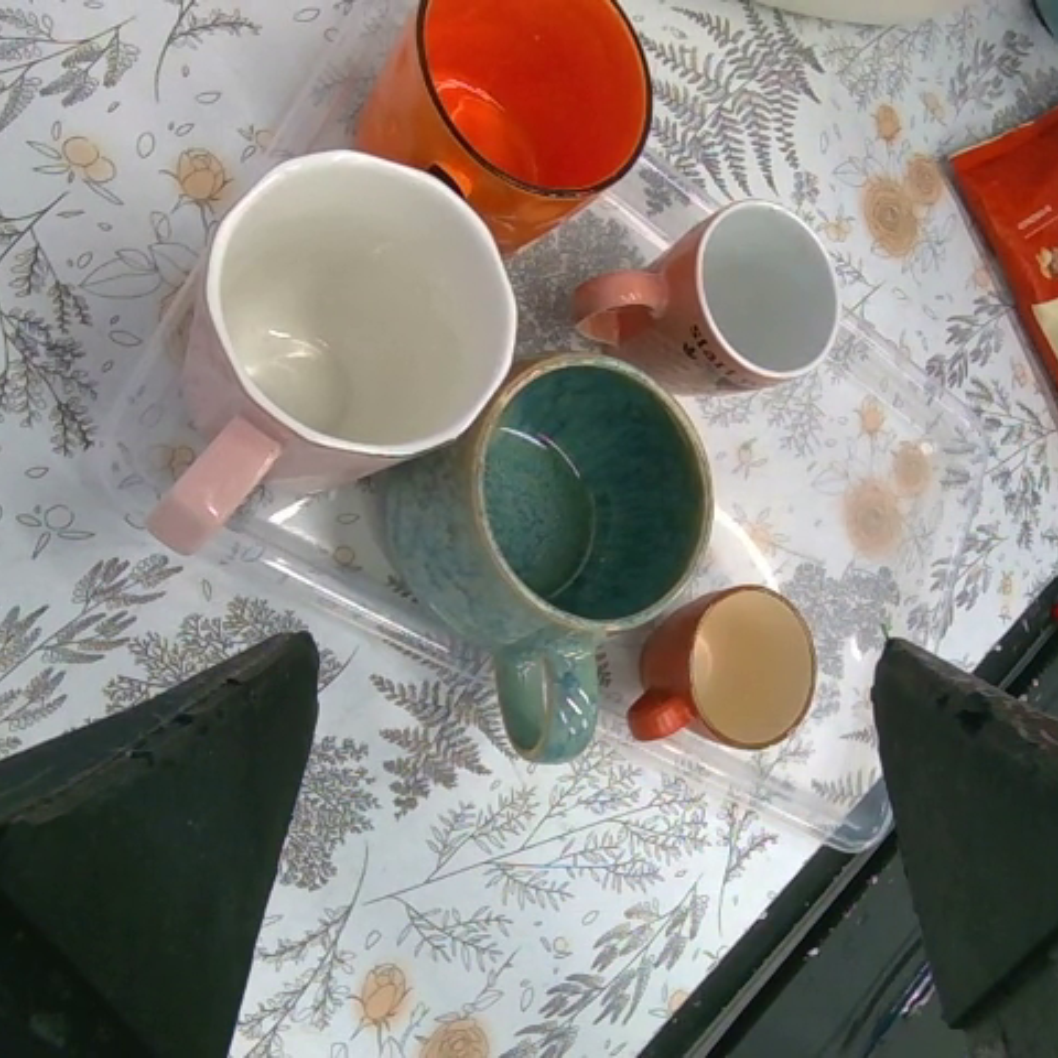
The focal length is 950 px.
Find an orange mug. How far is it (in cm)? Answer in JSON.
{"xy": [730, 655], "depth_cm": 37.1}
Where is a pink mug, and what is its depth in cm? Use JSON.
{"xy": [770, 309], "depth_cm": 37.9}
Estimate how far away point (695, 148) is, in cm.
45.9
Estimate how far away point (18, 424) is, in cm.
30.4
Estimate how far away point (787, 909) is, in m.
0.446
